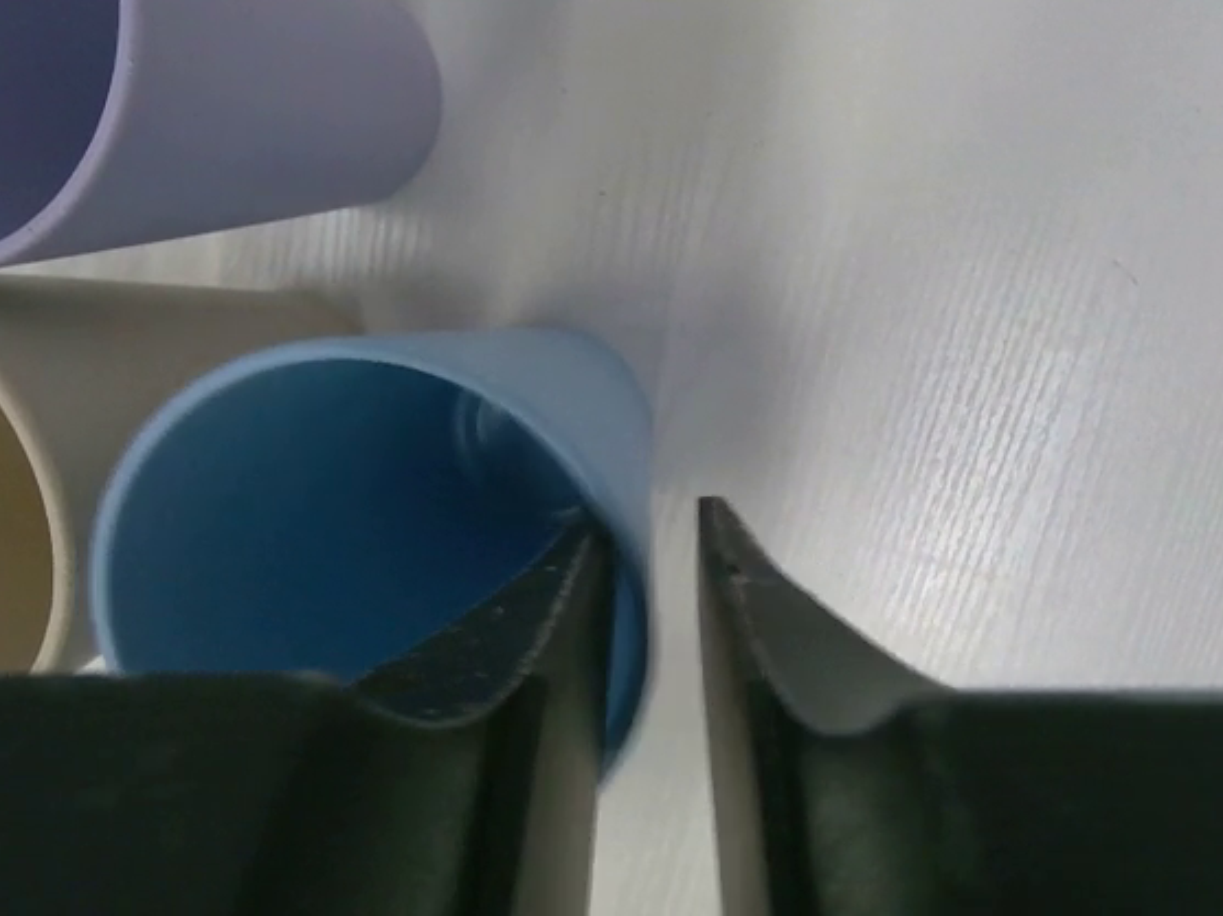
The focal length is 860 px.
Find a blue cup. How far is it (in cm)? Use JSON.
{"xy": [332, 493], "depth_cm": 18.7}
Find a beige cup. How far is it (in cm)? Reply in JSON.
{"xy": [77, 361], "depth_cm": 14.9}
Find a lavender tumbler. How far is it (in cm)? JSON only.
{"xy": [189, 71], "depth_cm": 13.2}
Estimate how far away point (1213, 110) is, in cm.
20.9
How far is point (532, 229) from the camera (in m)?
0.24
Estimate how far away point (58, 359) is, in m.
0.15
